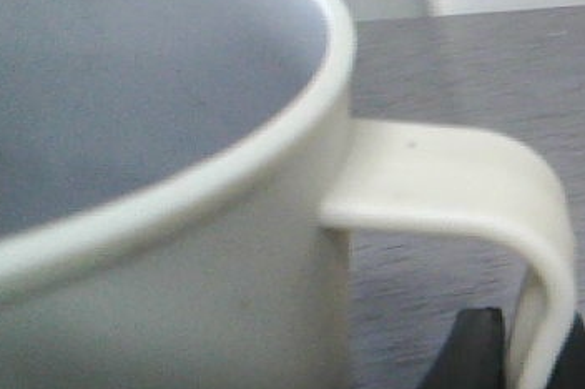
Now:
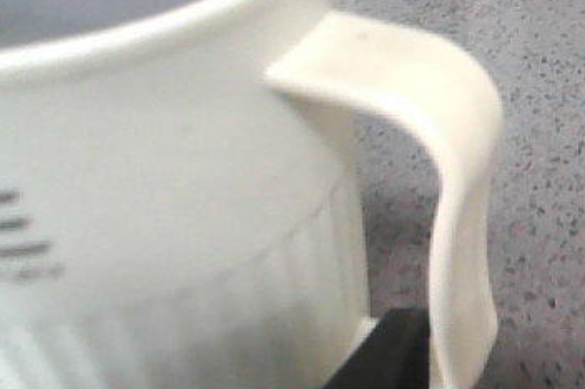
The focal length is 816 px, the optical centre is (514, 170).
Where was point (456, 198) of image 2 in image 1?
moved
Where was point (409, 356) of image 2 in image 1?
on the gripper
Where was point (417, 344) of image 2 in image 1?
on the gripper
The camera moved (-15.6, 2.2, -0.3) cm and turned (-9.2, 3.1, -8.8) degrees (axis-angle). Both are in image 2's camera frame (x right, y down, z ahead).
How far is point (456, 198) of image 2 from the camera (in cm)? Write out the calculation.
Match in image 1: it moved, so can't triangulate
Depth by eye ≈ 11.0 cm
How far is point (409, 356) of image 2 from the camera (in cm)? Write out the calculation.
Match in image 1: it moves with the camera, so can't triangulate
Depth by eye ≈ 9.6 cm
